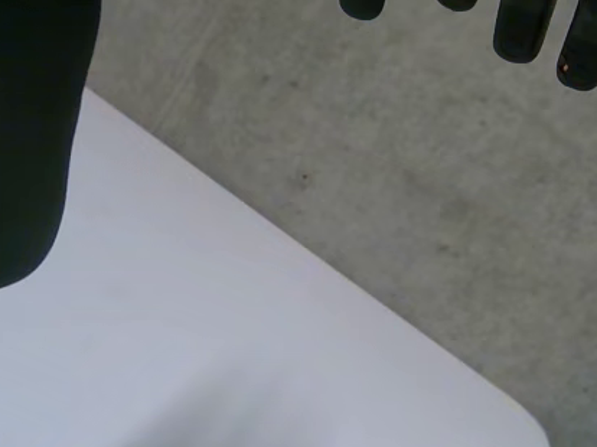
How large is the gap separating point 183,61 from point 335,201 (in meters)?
0.271

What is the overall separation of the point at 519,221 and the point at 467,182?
0.260 feet

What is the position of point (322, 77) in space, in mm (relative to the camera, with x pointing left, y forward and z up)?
(-31, 711, 183)

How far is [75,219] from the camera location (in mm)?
505

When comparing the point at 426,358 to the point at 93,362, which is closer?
the point at 93,362

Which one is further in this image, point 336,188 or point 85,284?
point 336,188

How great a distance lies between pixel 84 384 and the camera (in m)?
0.358

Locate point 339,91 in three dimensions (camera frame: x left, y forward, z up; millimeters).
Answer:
(-52, 709, 165)

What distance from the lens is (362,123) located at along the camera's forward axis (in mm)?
709

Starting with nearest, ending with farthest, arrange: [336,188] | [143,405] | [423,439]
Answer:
[143,405] < [423,439] < [336,188]

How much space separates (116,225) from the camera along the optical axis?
0.534 meters

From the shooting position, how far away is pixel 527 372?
71.0cm

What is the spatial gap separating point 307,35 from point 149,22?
21.6cm

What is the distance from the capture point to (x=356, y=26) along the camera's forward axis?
2.255ft

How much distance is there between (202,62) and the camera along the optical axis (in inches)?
29.55

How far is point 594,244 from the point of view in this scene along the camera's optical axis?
2.156ft

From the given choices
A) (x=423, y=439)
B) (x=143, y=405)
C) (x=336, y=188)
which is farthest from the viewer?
(x=336, y=188)

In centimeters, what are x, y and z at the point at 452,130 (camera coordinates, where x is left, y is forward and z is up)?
(-18.7, 68.0, 11.3)

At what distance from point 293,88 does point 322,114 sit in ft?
0.162

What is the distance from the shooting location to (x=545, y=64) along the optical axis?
63.5 centimetres

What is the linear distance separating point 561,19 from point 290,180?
0.378 metres

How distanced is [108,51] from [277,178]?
28.7cm
